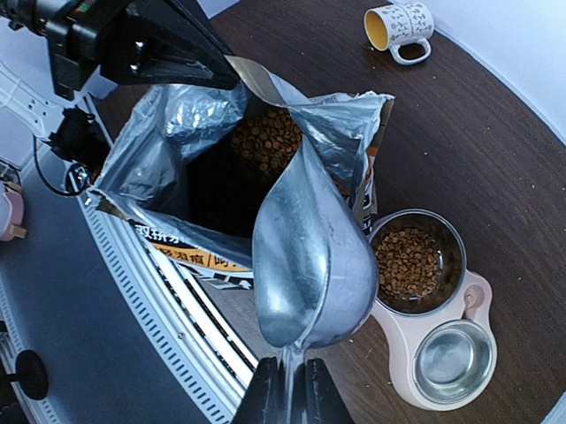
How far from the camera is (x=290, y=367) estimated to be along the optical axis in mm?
82

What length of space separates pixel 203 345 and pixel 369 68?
56.6 centimetres

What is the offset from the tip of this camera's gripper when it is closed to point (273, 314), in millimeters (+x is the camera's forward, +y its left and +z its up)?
(8, 6, 18)

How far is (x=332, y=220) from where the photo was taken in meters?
0.098

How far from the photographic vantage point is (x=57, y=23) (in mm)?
87

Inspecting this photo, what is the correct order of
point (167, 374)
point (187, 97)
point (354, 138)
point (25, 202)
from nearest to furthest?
point (354, 138), point (187, 97), point (167, 374), point (25, 202)

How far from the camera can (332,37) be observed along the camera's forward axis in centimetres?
55.5

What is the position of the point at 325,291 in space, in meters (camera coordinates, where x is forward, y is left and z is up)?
(0.087, -0.011, -0.024)

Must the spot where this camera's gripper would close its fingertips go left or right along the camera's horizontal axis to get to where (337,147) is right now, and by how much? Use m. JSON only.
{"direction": "right", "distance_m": 0.028}

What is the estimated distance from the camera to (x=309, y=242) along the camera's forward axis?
0.321 ft

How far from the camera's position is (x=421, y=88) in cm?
49.6

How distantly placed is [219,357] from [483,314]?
1.255 feet

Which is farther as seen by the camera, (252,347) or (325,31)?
(325,31)

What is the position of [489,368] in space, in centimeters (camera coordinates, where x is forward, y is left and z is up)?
(30.7, -27.7, -21.8)

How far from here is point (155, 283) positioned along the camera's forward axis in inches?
17.57

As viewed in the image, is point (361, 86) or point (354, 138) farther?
point (361, 86)

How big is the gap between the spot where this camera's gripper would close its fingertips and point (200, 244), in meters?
0.092

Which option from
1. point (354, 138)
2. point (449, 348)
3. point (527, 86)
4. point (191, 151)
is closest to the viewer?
point (354, 138)

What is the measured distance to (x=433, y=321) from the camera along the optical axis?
33.8cm

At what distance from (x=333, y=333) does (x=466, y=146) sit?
493 mm

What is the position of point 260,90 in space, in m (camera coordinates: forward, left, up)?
(0.166, 0.016, 0.070)

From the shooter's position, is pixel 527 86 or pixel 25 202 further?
pixel 25 202

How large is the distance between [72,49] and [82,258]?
498 millimetres

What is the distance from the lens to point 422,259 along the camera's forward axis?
1.214ft

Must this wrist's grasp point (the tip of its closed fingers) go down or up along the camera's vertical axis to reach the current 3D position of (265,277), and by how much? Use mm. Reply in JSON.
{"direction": "up", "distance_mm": 30}

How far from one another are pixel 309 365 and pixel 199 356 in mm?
396

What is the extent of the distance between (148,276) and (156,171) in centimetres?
33.0
